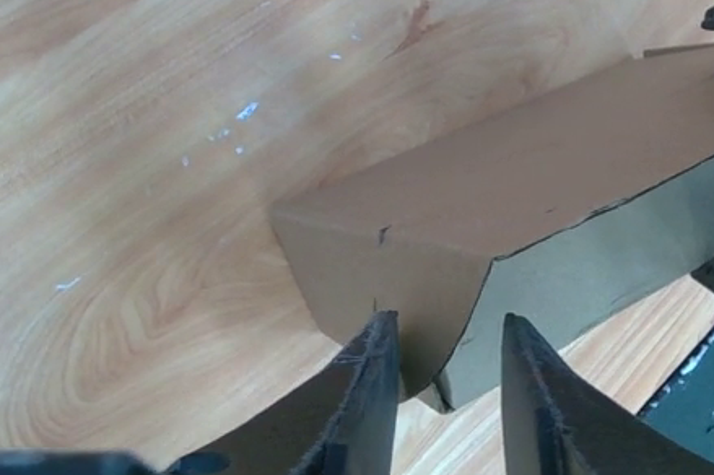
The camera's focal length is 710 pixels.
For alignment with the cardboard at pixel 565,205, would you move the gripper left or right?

right

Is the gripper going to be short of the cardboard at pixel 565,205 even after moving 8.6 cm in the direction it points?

no

